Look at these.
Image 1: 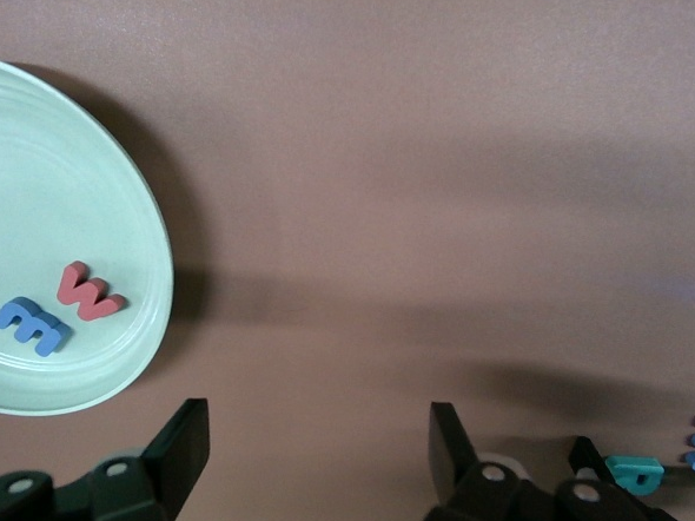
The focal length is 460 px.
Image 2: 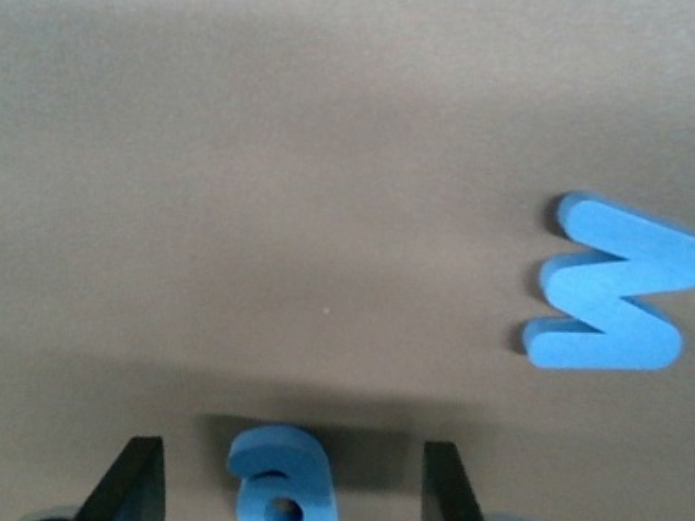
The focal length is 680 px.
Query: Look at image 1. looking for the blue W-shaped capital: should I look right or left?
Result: left
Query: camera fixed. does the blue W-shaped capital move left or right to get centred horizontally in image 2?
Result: left
